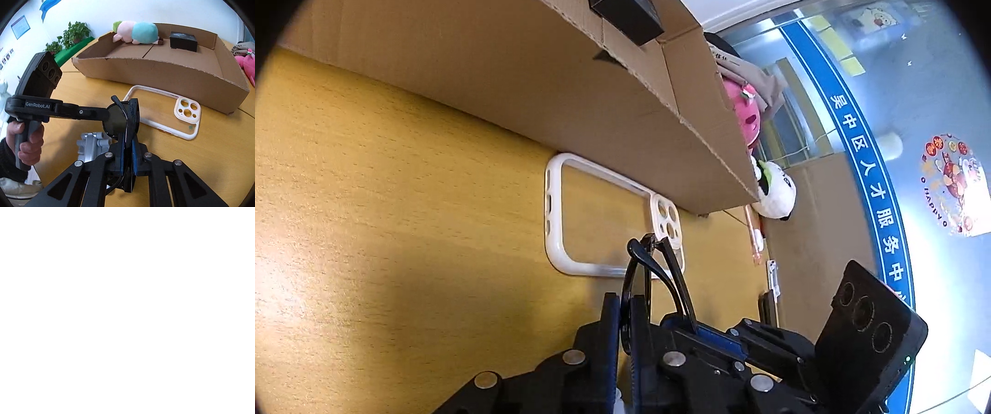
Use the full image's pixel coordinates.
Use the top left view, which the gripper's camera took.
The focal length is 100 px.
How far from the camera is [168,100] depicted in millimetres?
175

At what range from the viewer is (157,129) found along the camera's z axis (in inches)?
6.10

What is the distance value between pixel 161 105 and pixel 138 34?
0.294 meters

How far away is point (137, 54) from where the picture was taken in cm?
29.0

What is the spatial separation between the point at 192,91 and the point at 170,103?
50 mm

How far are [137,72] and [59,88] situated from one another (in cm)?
35.6

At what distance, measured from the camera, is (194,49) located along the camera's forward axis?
0.743 ft

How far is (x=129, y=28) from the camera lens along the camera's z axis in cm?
27.4

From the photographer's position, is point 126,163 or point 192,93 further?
point 192,93

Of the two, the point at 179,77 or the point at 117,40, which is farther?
the point at 117,40

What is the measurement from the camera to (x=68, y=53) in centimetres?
80.3

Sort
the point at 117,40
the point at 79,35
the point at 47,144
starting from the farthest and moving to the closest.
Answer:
the point at 79,35 → the point at 117,40 → the point at 47,144

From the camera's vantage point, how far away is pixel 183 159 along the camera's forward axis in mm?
116

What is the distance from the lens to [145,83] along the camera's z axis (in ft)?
0.615

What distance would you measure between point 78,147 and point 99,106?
10.4 centimetres

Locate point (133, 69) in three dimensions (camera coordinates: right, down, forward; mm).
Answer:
(12, -72, 164)

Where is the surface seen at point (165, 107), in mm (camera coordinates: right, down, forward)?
(72, -4, 169)

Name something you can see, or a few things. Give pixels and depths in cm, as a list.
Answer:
- cardboard box (159,71): 13.8 cm
- white phone case (167,114): 16.1 cm
- small black box (183,41): 22.7 cm
